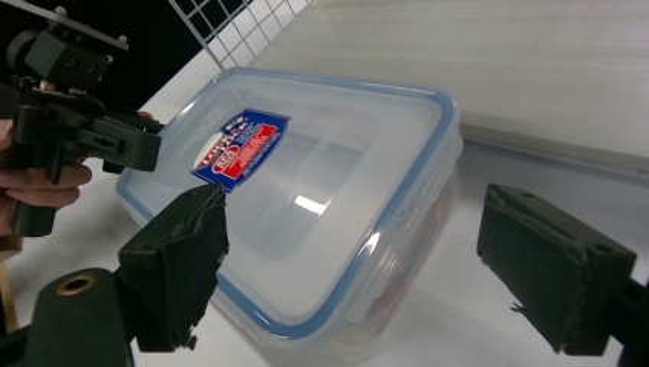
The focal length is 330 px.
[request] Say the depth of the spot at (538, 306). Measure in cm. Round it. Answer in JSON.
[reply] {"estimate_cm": 7}
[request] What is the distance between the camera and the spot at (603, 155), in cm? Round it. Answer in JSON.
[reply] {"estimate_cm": 15}
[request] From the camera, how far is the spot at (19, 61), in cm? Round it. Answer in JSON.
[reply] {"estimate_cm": 22}
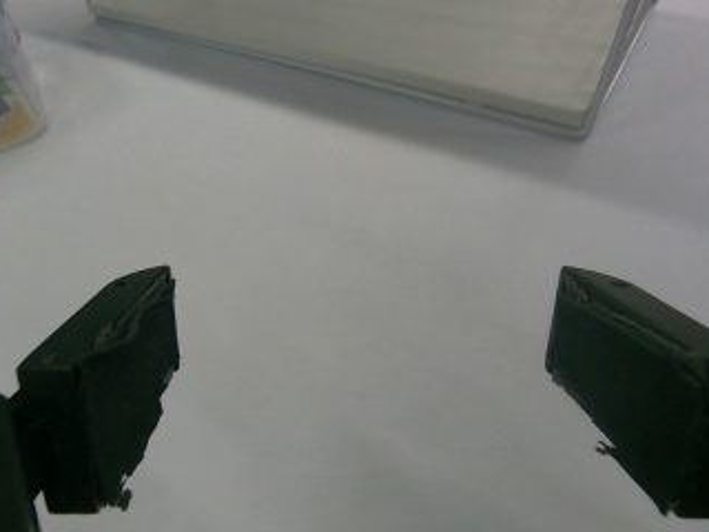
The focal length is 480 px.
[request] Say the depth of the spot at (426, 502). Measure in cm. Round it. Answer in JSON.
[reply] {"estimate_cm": 16}
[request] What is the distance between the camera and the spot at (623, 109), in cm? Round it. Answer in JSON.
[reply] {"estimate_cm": 27}
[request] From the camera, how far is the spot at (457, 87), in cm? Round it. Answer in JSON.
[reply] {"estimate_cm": 27}
